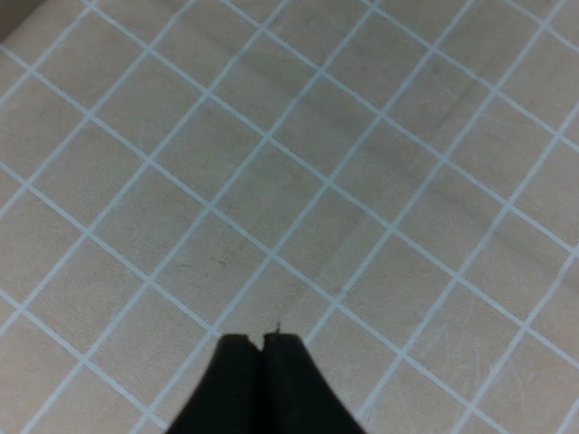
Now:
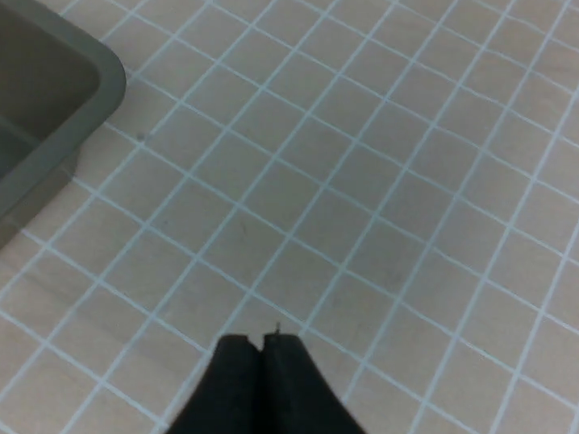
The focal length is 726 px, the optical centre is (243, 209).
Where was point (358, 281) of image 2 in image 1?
[499, 7]
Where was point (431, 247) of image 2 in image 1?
out of view
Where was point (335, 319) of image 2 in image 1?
[467, 48]
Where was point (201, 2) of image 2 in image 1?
out of view
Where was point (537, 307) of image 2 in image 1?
out of view
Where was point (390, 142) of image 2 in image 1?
out of view
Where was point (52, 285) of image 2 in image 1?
out of view
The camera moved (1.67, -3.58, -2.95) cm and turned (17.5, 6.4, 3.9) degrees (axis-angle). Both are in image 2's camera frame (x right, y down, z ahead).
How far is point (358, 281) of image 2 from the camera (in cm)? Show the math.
Match in image 1: (499, 7)
Lens distortion: small
Without the rotation = (499, 7) rotated by (-17.5, -6.4, -3.9) degrees = (397, 223)
Disparity in y = 223 − 281 = -58 px
Pixels from centre = 223 − 209 = 14 px
Depth = (focal length × move down − pixels from centre × move ahead) ÷ disparity = (726 × (-3.58) − 14 × (-2.95)) ÷ (-58) = (-2599.08 − (-41.3)) ÷ (-58) = -2557.78 ÷ (-58) = 44.1 cm
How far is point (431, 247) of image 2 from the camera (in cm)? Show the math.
Match in image 1: out of view, so can't triangulate
Depth ≈ 47.0 cm
